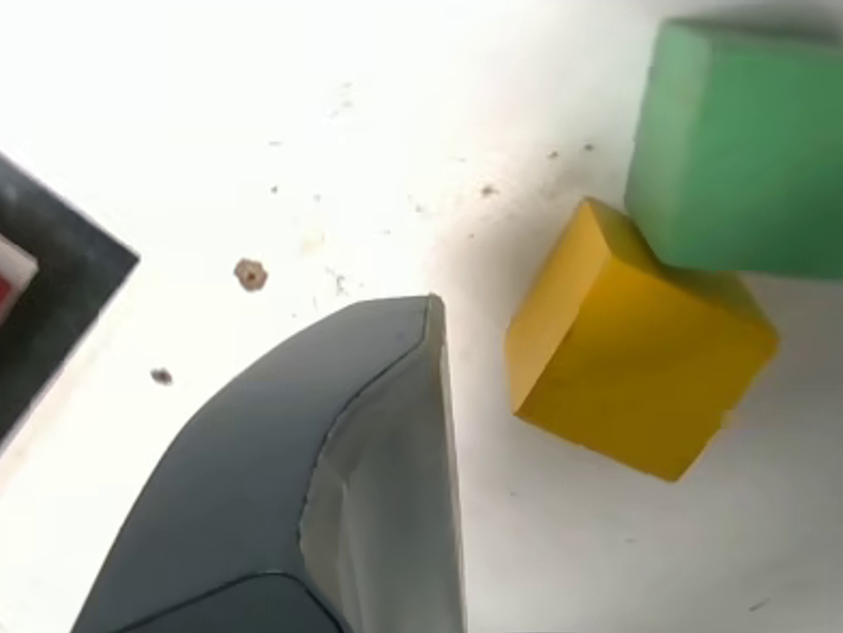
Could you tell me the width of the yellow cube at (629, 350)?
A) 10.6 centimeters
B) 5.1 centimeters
B

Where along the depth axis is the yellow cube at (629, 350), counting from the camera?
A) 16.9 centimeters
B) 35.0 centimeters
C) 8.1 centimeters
A

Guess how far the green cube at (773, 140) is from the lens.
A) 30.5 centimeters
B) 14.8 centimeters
B

